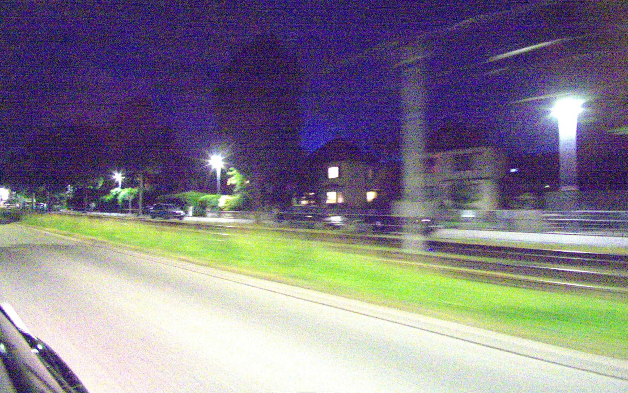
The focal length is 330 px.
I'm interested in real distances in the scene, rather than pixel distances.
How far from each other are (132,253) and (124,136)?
2798 cm

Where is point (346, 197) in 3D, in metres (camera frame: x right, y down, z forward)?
(4.34, 0.22, 37.39)

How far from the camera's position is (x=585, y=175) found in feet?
196

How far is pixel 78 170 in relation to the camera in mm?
45550

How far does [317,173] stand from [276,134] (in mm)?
17461

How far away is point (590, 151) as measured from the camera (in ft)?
184

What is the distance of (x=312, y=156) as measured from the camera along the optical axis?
43.4 m

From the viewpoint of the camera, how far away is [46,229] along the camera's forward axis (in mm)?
20417

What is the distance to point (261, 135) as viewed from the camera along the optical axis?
19.7 m

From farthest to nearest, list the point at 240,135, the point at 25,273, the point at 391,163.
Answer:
1. the point at 391,163
2. the point at 240,135
3. the point at 25,273

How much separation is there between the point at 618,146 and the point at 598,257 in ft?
235

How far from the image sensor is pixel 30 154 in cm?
5870

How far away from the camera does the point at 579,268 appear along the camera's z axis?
25.6ft

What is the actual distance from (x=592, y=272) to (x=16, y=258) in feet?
50.4

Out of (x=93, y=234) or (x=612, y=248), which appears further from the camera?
(x=93, y=234)

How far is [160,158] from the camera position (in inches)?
1435

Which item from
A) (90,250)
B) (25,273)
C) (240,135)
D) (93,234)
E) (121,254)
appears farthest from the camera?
(240,135)

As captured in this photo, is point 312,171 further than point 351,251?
Yes

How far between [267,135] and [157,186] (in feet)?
194

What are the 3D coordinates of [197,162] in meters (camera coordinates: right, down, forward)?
(-23.02, -6.51, 67.11)

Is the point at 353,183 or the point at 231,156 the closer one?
the point at 231,156

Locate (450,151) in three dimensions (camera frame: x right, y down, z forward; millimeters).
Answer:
(12804, -3886, 29521)

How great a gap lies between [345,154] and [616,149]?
48.0m
